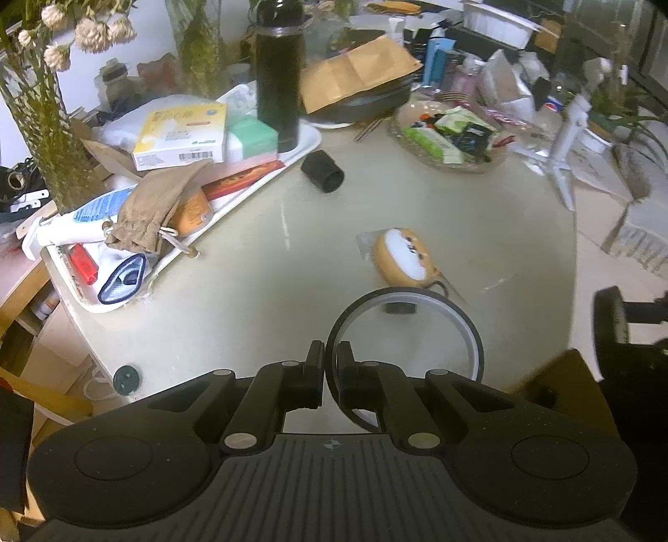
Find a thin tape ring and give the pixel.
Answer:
[403, 355]

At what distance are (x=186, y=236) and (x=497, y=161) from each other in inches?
20.07

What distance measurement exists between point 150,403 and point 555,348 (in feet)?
1.26

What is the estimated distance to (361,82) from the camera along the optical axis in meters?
0.42

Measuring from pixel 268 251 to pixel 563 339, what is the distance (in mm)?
370

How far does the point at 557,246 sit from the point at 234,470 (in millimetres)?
505

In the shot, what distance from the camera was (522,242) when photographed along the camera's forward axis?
0.38 metres

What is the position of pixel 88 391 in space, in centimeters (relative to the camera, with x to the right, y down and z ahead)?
(-64.1, 30.2, 59.2)

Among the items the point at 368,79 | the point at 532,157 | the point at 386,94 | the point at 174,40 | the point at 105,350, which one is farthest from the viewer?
the point at 532,157

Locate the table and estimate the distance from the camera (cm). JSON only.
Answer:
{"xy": [417, 200], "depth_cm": 40.9}

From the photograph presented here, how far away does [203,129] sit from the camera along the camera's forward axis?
31.7 centimetres

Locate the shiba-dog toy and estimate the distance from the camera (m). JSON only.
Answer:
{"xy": [403, 257], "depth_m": 0.291}

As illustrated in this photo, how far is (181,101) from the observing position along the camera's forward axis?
1.172ft

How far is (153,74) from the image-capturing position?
55.2cm

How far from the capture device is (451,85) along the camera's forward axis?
0.61 metres

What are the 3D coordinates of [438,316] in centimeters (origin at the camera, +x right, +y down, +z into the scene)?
(11.1, 4.0, 30.5)

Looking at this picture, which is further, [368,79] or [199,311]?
[368,79]

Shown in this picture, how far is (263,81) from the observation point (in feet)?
1.17

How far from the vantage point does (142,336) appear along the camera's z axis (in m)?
0.27

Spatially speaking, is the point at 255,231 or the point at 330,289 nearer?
the point at 330,289
